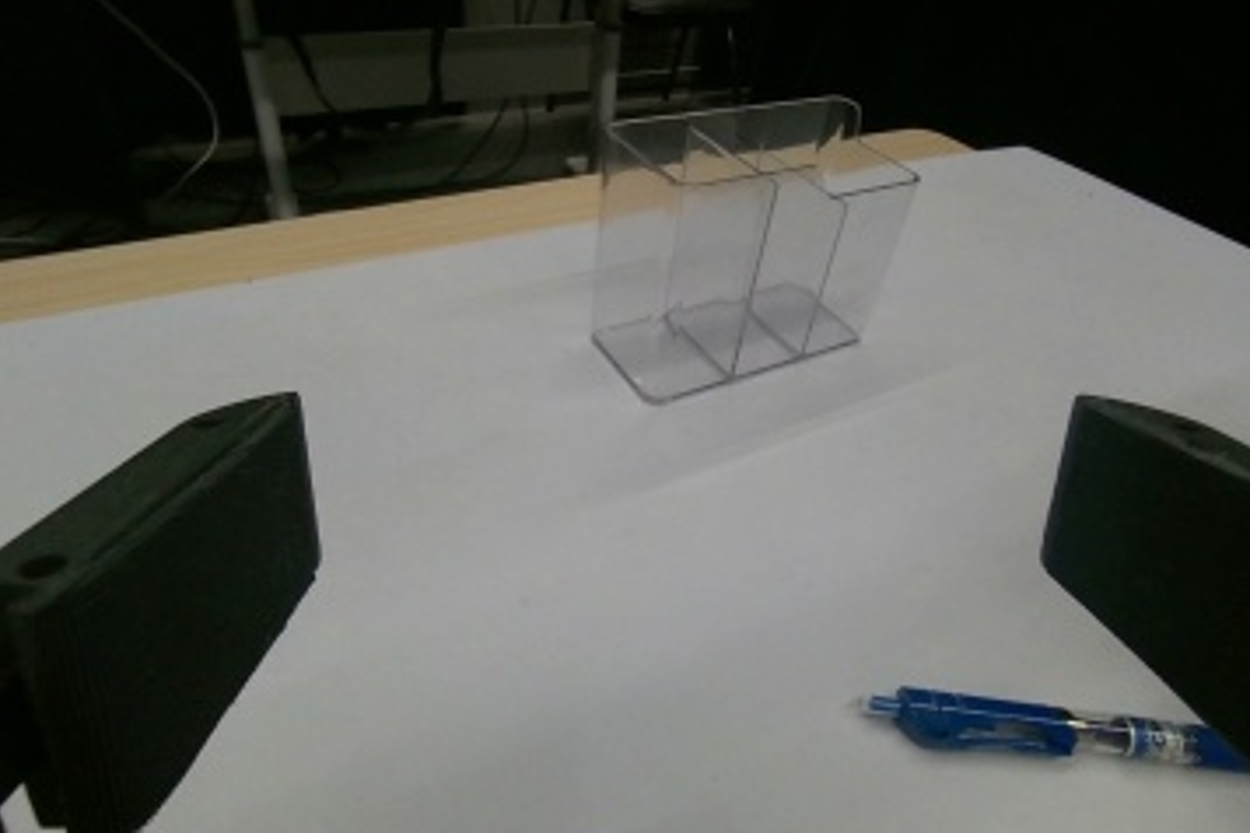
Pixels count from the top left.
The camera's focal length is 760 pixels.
- Can you tell me which is farther away, the organizer or the blue pen?
= organizer
- What distance is there between the organizer at (751, 194) and the blue pen at (947, 719)? I need it in inches. Digits only.
= 7.3
- How wide must the gripper open to fit around the organizer? I need it in inches. Digits only.
= 5.3
